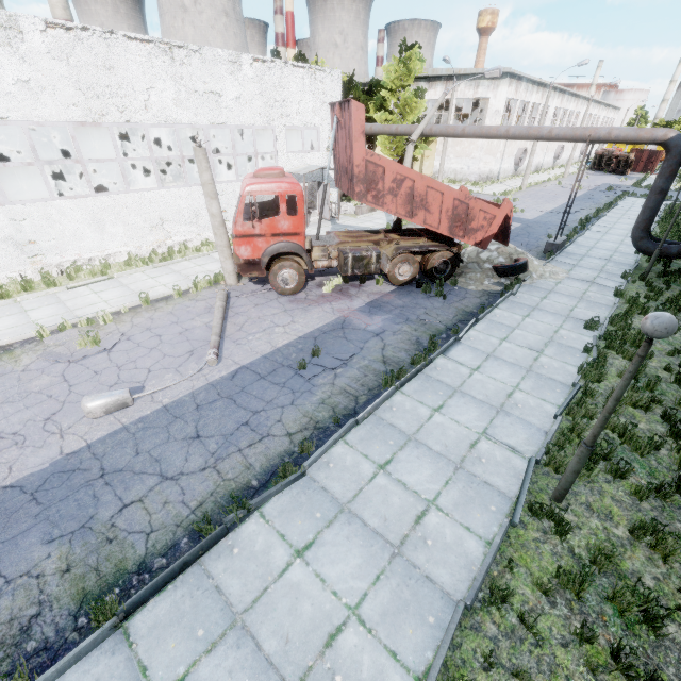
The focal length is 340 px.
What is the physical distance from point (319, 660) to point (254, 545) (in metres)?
1.62

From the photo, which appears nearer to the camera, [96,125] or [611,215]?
[96,125]

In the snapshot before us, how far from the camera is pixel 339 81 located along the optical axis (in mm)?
20031

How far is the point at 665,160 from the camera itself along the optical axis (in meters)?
13.2

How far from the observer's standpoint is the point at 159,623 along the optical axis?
13.7ft

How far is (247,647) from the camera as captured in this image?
400 cm

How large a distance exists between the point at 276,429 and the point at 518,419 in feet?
16.6

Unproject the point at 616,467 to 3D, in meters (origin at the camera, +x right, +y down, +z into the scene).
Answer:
(4.84, 2.23, 5.97)

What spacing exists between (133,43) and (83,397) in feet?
44.9

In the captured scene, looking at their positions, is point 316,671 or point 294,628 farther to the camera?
point 294,628

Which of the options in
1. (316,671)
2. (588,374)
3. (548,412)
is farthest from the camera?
(588,374)

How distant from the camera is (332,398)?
7703 millimetres

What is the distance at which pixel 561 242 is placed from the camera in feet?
54.9

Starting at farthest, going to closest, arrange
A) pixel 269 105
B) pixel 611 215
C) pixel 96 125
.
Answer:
pixel 611 215 → pixel 269 105 → pixel 96 125

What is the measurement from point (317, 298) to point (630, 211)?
2898 centimetres

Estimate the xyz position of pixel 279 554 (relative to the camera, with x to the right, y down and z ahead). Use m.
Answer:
(-0.88, 3.07, 4.88)

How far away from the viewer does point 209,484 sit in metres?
5.80

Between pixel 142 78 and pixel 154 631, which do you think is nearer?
pixel 154 631

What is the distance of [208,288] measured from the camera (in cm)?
1271

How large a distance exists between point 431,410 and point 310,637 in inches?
180

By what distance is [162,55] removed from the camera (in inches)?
528

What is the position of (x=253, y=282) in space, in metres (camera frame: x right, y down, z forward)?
(-3.35, -2.24, 13.17)

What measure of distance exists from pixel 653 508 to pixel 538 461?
173 centimetres
